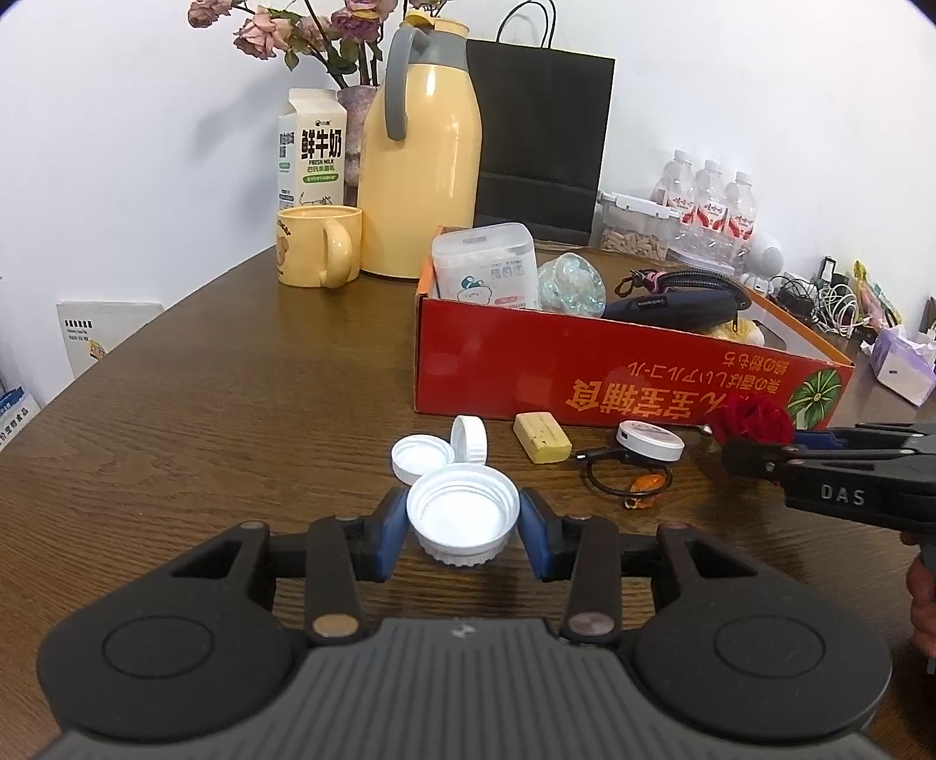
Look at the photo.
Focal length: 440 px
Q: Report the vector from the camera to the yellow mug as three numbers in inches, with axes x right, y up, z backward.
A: (-5.9, 6.0, -15.9)
